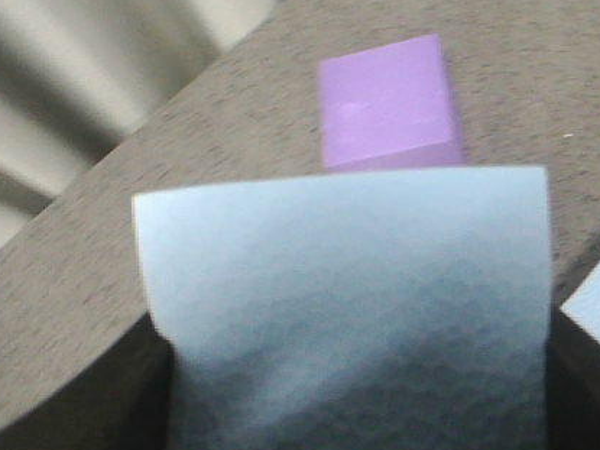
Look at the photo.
Q: hey which is further back, the surface at (505, 104) or the surface at (217, 378)
A: the surface at (505, 104)
Q: Work out how far the surface at (512, 91) is from the camera's viewpoint.
A: approx. 0.367 meters
Q: Compute the depth of the surface at (448, 361) in camera coordinates.
A: approx. 0.095 meters
